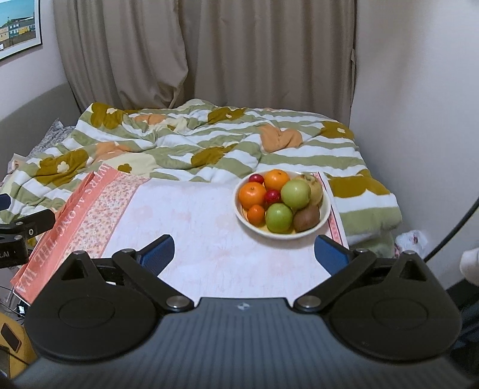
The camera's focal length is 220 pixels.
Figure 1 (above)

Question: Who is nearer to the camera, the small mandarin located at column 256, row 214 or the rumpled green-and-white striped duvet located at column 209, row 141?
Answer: the small mandarin

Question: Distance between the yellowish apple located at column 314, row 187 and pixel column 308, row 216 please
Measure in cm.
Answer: approx. 7.1 cm

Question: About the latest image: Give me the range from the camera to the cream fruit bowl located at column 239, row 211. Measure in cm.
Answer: approx. 43.7 cm

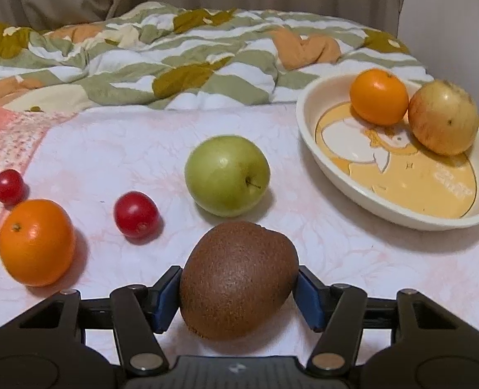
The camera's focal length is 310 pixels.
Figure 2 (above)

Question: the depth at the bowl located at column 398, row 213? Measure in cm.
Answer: approx. 17.4 cm

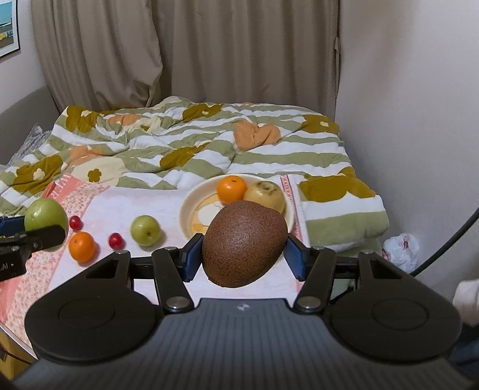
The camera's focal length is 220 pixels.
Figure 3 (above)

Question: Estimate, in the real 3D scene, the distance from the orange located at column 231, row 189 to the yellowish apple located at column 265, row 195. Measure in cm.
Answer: approx. 7.2 cm

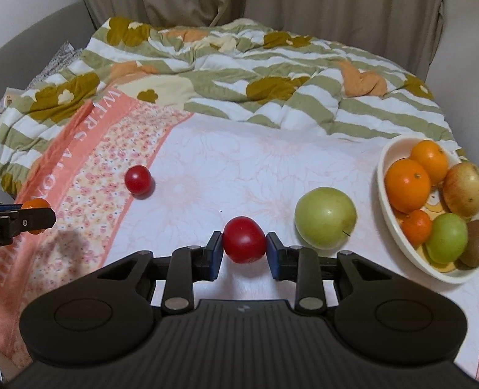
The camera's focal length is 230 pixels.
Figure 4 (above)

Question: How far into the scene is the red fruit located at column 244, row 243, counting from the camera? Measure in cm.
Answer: approx. 13.2 cm

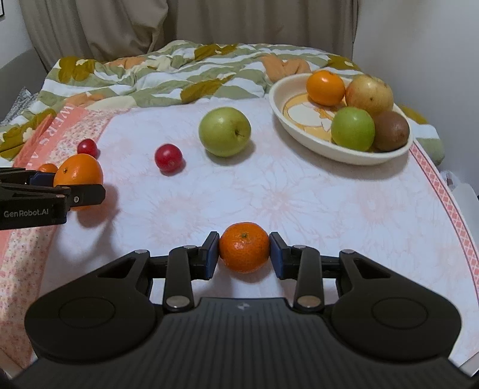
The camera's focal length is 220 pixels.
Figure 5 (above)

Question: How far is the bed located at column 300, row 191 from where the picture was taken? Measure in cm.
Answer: approx. 21.2 cm

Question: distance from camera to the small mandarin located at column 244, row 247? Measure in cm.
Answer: approx. 12.6 cm

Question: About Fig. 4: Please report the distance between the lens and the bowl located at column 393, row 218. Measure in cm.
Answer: approx. 17.4 cm

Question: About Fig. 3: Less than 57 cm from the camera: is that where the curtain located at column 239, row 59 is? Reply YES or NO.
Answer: NO

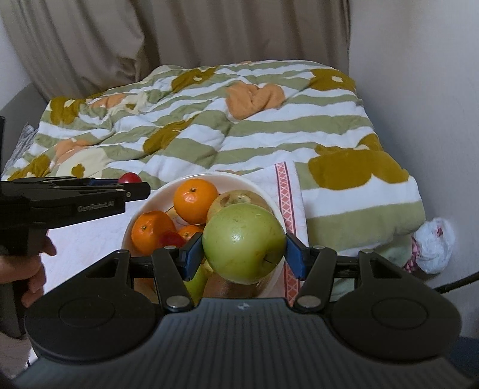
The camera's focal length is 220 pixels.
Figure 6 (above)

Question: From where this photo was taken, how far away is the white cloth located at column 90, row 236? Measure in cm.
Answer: approx. 30.3 cm

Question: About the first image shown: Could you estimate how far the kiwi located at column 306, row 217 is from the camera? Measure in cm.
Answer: approx. 38.2 cm

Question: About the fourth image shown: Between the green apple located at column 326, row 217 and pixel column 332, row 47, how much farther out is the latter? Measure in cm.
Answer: approx. 67.1 cm

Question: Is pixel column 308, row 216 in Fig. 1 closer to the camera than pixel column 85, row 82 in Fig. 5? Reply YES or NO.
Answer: YES

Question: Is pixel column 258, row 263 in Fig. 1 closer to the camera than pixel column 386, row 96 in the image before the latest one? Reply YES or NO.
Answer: NO

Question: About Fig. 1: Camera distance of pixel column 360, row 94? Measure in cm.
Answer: approx. 114.5 cm

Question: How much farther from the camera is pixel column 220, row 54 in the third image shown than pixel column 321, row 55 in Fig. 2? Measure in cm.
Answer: 46.8 cm

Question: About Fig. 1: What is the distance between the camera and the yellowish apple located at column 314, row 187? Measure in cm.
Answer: approx. 42.4 cm

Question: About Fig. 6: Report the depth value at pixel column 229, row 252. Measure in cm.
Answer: approx. 11.3 cm

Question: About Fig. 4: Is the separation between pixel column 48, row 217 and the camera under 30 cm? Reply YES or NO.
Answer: YES

